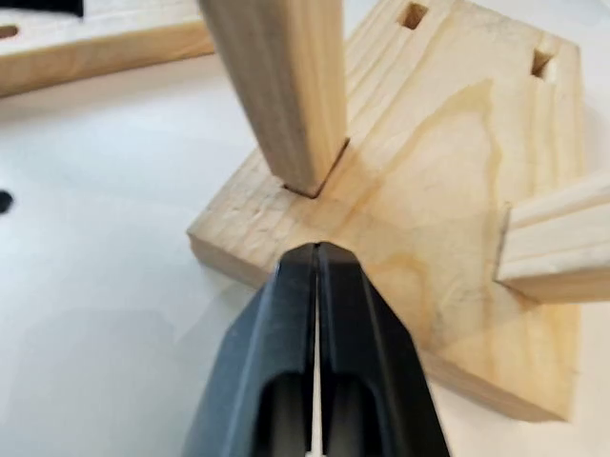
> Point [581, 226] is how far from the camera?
3.2 in
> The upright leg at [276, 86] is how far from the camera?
2.8 in
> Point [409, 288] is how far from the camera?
4.0 in
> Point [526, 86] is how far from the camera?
6.1 in
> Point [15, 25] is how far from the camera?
5.4 in
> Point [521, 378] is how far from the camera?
3.6 in
